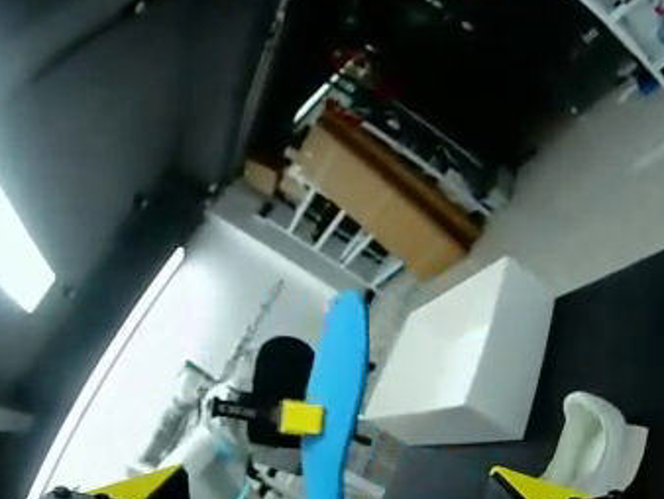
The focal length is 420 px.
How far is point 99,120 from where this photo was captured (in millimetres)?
3193

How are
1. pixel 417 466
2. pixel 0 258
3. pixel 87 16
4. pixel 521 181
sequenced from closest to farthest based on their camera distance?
1. pixel 417 466
2. pixel 0 258
3. pixel 87 16
4. pixel 521 181

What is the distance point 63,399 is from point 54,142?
3047 millimetres

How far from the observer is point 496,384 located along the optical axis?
596 millimetres

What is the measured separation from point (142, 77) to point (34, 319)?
275.8 centimetres

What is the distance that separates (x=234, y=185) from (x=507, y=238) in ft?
12.567

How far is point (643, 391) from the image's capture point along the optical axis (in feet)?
1.354

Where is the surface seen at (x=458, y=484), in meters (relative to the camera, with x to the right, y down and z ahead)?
(0.233, 0.418, 0.642)

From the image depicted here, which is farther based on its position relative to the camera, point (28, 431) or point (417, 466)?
point (28, 431)

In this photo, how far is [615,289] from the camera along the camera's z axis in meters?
0.586

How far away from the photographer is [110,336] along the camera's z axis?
14.606ft

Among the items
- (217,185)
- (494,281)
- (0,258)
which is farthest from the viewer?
(217,185)

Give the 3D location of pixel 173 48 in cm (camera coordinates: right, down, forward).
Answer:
(-149.3, -200.4, 349.0)

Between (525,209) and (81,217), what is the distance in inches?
164.59

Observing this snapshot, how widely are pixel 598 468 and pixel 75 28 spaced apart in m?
3.315

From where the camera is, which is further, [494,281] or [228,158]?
[228,158]

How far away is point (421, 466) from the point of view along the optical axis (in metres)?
0.790

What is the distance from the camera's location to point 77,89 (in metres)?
2.658

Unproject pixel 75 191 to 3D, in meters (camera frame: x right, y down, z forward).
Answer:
(-2.459, -0.669, 3.477)

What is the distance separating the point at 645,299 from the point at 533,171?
10.239 ft

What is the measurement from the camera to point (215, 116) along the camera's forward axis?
459.0 cm

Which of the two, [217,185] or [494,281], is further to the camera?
[217,185]

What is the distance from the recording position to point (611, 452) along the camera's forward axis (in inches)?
13.38
